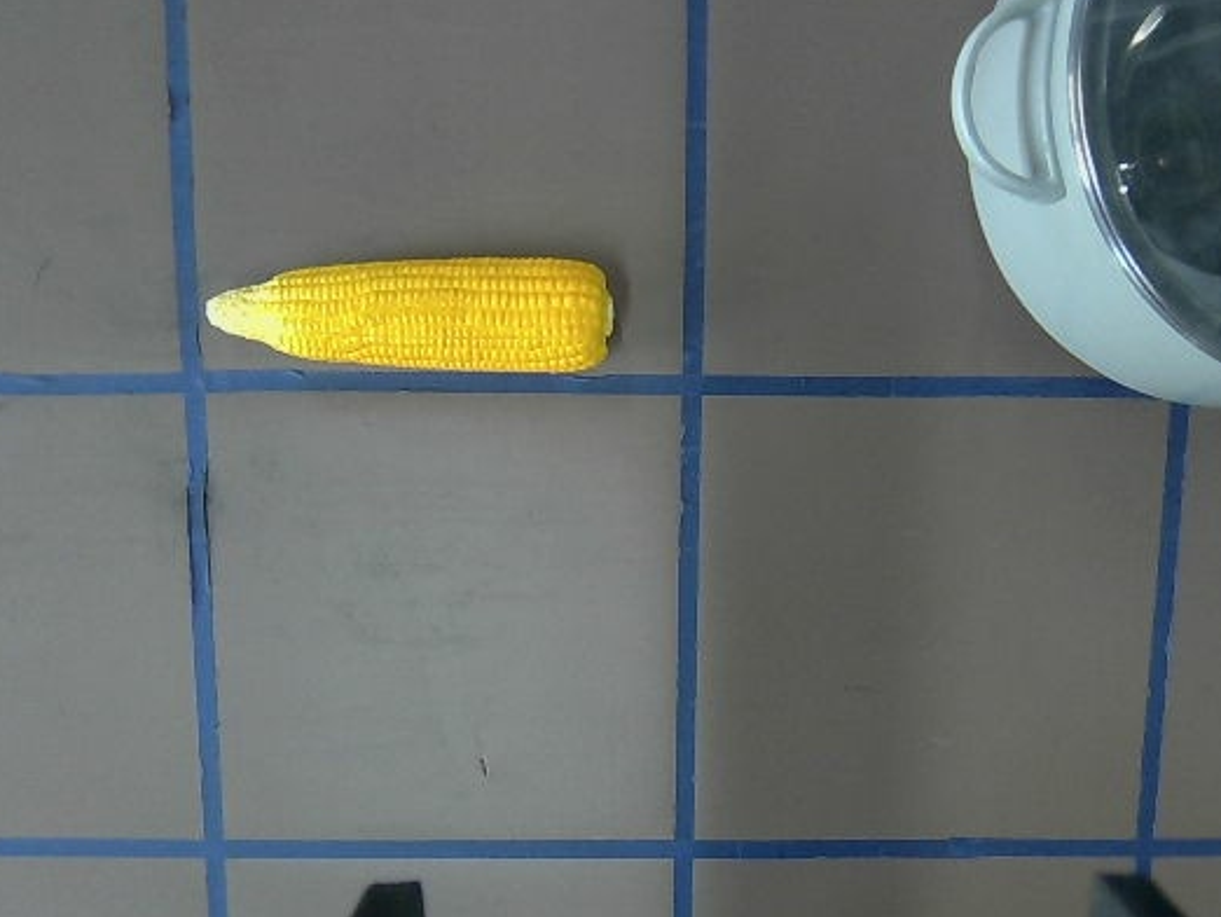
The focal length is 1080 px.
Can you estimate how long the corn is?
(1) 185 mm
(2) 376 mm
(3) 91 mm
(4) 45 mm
(1)

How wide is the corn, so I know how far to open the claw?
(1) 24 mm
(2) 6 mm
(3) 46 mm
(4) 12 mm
(3)

